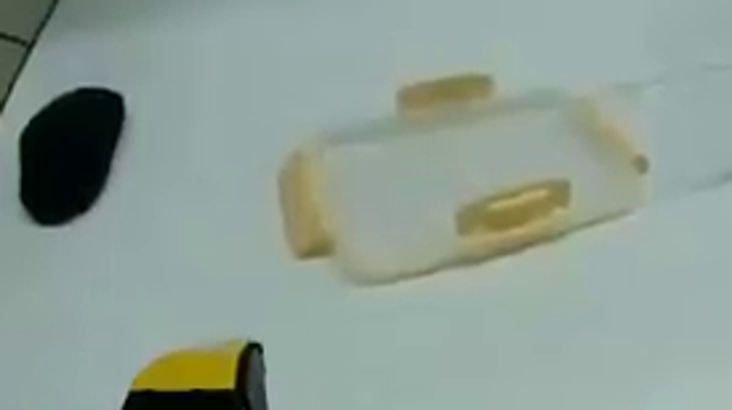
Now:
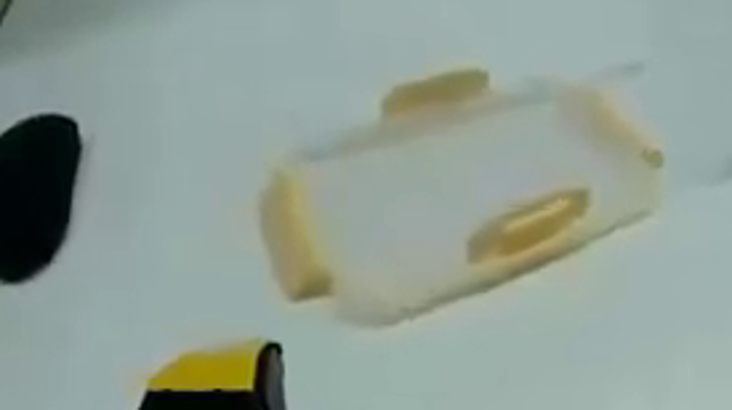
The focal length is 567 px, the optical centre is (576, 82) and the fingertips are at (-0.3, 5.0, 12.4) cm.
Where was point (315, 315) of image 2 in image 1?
[317, 272]
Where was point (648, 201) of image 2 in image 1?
[633, 200]
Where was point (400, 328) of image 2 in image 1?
[394, 289]
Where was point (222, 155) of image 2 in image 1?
[250, 134]
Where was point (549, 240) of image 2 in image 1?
[532, 225]
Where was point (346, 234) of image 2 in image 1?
[352, 206]
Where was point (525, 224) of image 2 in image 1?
[507, 206]
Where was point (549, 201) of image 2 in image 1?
[531, 188]
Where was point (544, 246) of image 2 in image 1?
[528, 229]
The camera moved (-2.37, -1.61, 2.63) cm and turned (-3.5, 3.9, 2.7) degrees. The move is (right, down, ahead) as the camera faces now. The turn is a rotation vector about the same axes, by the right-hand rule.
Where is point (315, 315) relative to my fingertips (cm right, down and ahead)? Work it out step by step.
In image 1: (317, 272)
Lens distortion: too large to triangulate
Depth by eye ≈ 19.9 cm
Right of the camera ≈ -10.6 cm
Down from the camera ≈ 9.5 cm
From the fingertips = (right, down, depth) − fingertips = (-10.6, 9.5, 19.9) − (-0.3, 5.0, 12.4) = (-10.3, 4.5, 7.5) cm
If I closed now, would that point be between the fingertips? no
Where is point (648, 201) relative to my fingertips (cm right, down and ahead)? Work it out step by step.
In image 1: (633, 200)
Lens distortion: small
With the camera's turn undone = (633, 200) rotated by (3.5, -3.9, -2.7) degrees = (598, 162)
Parallax in x = 598 − 648 = -50 px
Pixels from centre = 598 − 576 = 22 px
Depth = (focal length × move right − pixels from centre × move ahead) / parallax = (567 × (-2.37) − 22 × 2.63) / (-50) = (-1343.79 − 57.86) / (-50) = -1401.65 / (-50) = 28.0 cm
Right of the camera = (x − centre x) × depth / focal length = (648 − 576) × 28.0 / 567 = 3.6 cm
Down from the camera = (y − centre y) × depth / focal length = (201 − 82) × 28.0 / 567 = 5.9 cm
From the fingertips = (right, down, depth) − fingertips = (3.6, 5.9, 28.0) − (-0.3, 5.0, 12.4) = (3.9, 0.9, 15.6) cm
If I closed now, would that point be between the fingertips? no
